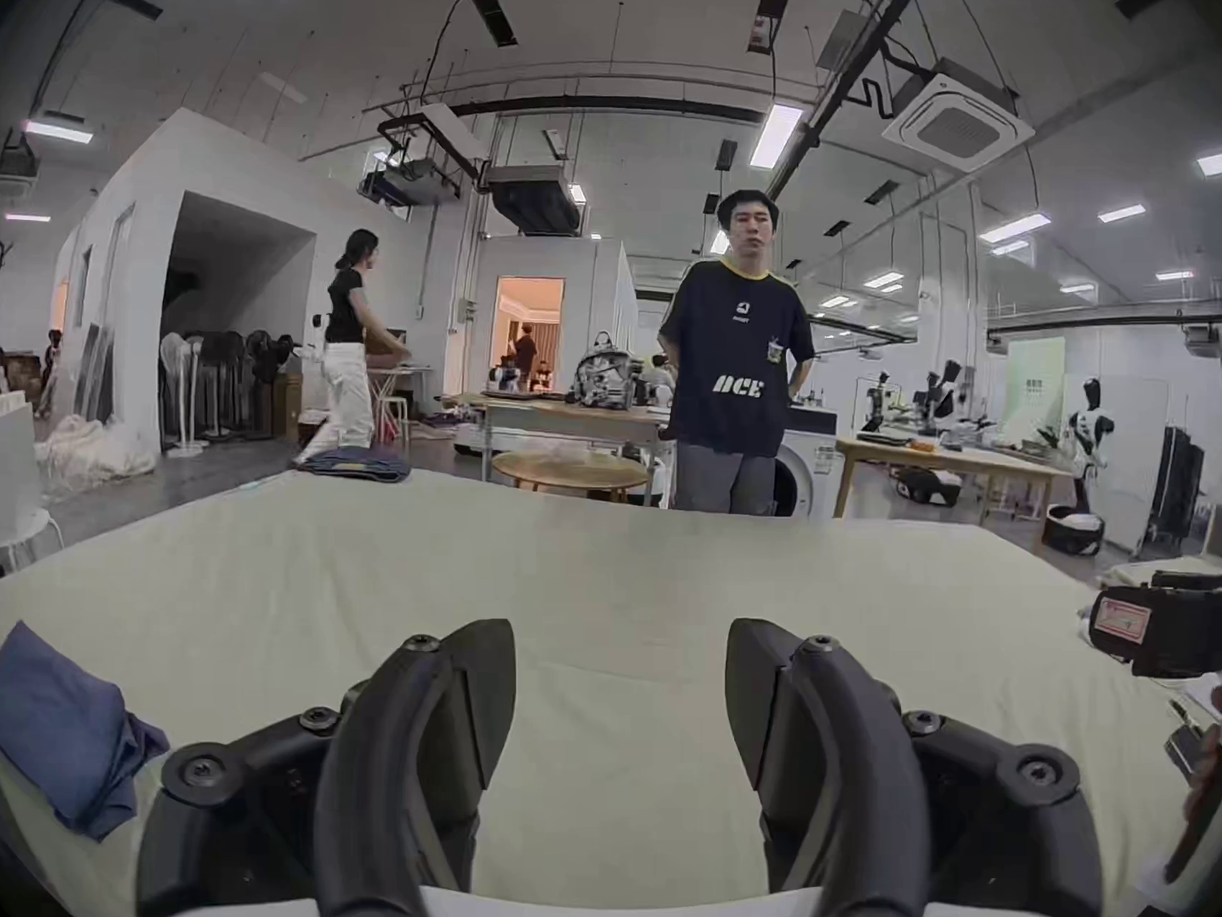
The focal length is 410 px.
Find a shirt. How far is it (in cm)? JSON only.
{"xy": [730, 324], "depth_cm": 125.9}
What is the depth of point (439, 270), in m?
5.503
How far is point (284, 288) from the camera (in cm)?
362.7
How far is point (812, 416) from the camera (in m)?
1.435
